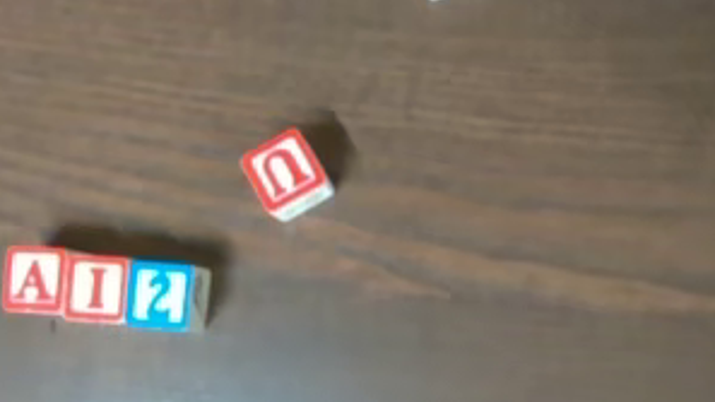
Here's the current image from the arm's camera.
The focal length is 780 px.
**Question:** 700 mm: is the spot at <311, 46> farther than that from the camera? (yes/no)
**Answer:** No.

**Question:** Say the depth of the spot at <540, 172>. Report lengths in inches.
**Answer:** Looks like 14.8 in.

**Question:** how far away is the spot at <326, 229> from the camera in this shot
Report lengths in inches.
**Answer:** Around 15.0 in.

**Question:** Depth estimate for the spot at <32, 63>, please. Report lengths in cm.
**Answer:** The depth is 41.3 cm.

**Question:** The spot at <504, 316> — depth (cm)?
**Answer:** Depth: 36.5 cm.

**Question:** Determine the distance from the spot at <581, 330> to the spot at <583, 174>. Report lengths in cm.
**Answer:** The distance is about 7.4 cm.

